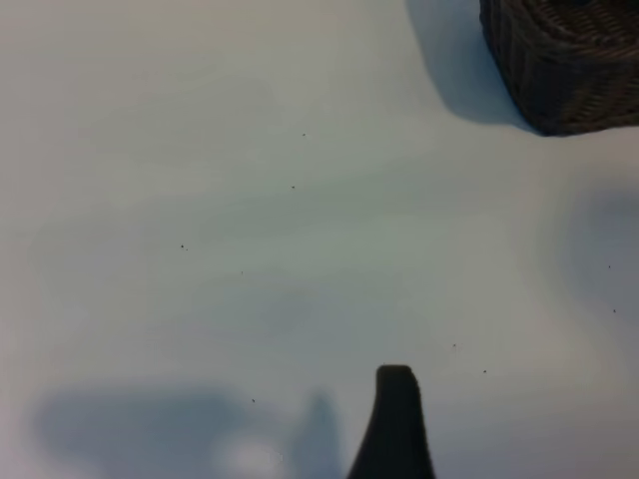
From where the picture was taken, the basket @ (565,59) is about 24.5cm away.
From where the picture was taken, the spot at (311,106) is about 31.2cm away.
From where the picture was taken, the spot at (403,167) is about 28.9cm away.
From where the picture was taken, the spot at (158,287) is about 25.4cm away.
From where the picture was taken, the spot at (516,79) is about 28.7cm away.
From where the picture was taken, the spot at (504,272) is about 25.6cm away.
